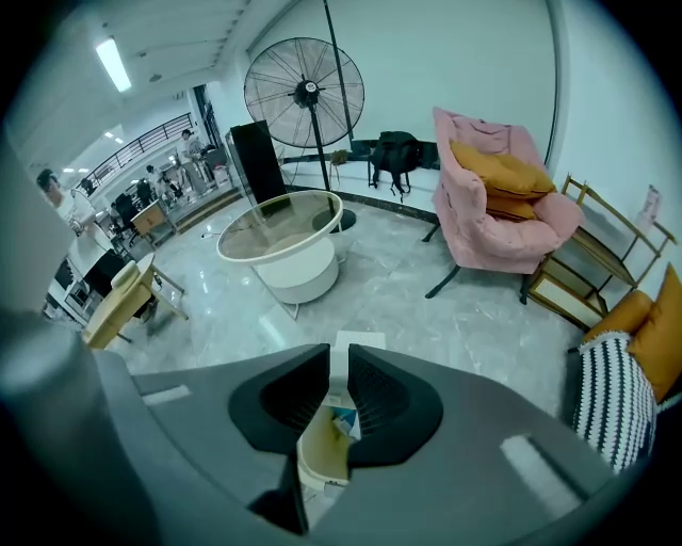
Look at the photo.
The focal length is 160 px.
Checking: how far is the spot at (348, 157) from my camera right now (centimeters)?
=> 167.7
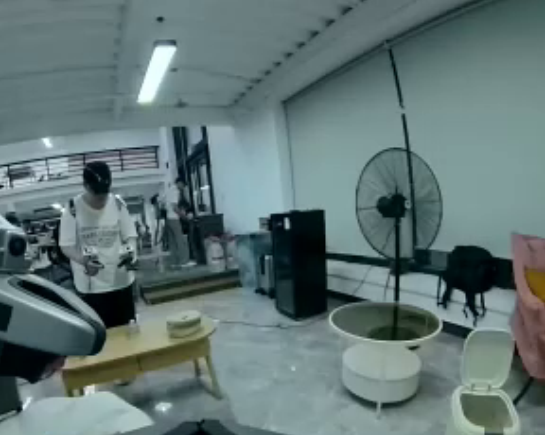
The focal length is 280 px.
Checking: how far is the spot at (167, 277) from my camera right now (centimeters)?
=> 415.5
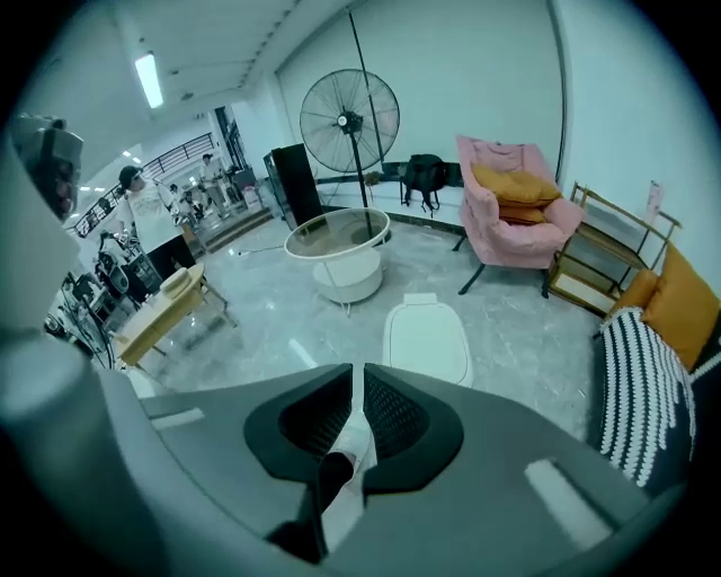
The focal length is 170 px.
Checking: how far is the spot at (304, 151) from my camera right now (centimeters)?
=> 161.3
